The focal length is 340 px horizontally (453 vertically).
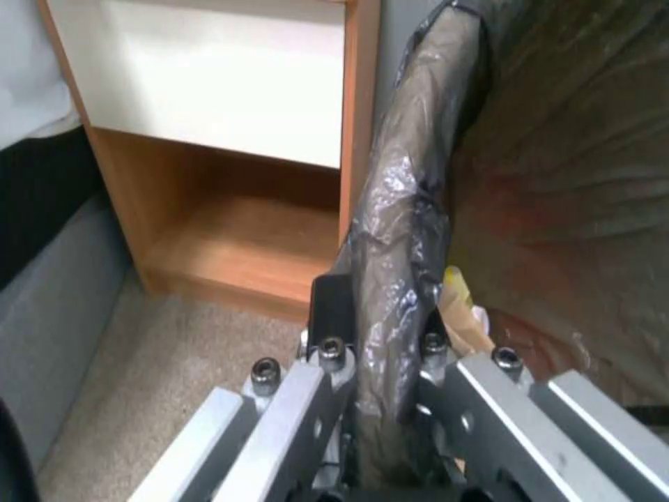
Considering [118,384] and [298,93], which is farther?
[118,384]

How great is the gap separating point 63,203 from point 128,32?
219mm

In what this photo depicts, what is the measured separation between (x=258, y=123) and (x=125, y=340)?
401 mm

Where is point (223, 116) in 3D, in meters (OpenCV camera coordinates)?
(-0.134, -0.128, 0.419)

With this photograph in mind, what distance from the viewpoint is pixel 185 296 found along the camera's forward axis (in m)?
0.649

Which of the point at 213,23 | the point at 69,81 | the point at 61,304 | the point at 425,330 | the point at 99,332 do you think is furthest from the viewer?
the point at 99,332

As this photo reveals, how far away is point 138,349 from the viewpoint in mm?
585

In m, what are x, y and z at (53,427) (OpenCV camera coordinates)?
(-0.404, 0.189, 0.490)

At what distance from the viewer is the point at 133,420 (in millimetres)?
520

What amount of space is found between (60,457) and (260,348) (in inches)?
11.93

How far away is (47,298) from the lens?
471mm

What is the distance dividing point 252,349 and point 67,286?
0.944 feet

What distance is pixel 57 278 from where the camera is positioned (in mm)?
487

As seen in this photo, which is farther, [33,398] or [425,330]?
[33,398]

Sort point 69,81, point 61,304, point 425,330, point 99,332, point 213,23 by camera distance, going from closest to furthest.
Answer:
point 425,330 < point 213,23 < point 69,81 < point 61,304 < point 99,332

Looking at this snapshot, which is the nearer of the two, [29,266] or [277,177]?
[29,266]

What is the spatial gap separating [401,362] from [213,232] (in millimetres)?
617

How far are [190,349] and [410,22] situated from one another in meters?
0.589

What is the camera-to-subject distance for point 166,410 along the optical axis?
53.2cm

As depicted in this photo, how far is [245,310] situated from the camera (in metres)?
0.637

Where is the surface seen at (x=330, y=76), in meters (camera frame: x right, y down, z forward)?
(-0.001, -0.144, 0.365)

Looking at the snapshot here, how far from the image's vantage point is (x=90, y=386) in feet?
1.787

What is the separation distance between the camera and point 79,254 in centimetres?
52.5
